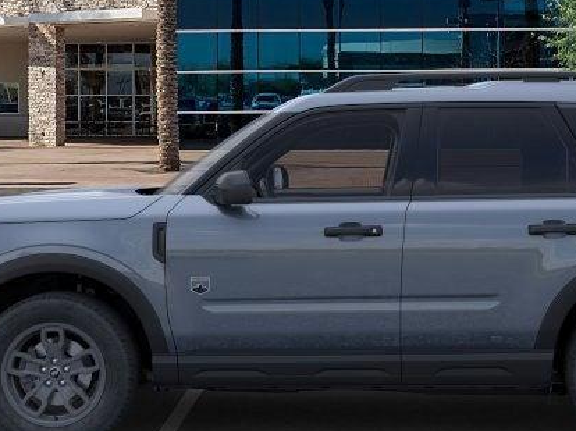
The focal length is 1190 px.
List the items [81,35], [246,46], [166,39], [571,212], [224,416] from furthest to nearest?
[81,35] → [246,46] → [166,39] → [224,416] → [571,212]

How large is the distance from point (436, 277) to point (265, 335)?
33.8 inches

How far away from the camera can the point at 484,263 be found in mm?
5612

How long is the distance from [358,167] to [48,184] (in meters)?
19.3

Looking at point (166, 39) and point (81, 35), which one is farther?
point (81, 35)

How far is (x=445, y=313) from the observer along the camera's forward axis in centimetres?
564

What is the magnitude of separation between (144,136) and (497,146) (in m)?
48.3

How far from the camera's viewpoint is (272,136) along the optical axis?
586 cm

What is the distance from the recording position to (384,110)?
5.92 metres

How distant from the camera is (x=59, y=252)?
576 cm

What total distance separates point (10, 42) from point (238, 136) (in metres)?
54.0

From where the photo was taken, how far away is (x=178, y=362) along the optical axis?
5.73m

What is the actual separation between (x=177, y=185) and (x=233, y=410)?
149 cm

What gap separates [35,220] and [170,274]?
2.36 feet

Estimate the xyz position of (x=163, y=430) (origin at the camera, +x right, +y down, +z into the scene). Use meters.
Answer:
(-0.65, 1.12, 6.32)

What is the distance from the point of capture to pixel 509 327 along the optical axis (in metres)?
5.64

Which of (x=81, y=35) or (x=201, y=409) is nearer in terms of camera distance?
(x=201, y=409)

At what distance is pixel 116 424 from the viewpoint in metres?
5.83

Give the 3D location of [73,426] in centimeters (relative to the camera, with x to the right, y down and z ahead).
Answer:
(-103, 101, 583)

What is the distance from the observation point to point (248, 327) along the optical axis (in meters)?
5.69

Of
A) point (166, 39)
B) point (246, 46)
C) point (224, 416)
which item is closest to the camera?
point (224, 416)

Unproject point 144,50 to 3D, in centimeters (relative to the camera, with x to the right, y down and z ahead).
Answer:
(-643, -737, 5324)

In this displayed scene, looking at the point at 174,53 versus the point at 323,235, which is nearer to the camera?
the point at 323,235
